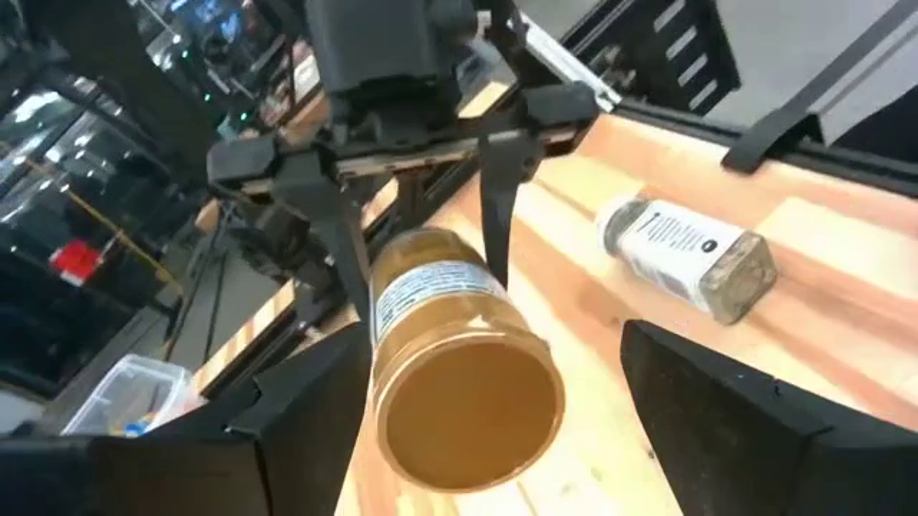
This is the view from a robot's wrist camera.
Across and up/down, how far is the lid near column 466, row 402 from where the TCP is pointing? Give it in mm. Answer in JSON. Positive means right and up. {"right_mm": -9, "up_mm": -28}
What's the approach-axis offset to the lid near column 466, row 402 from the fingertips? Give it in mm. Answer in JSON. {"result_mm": 16}
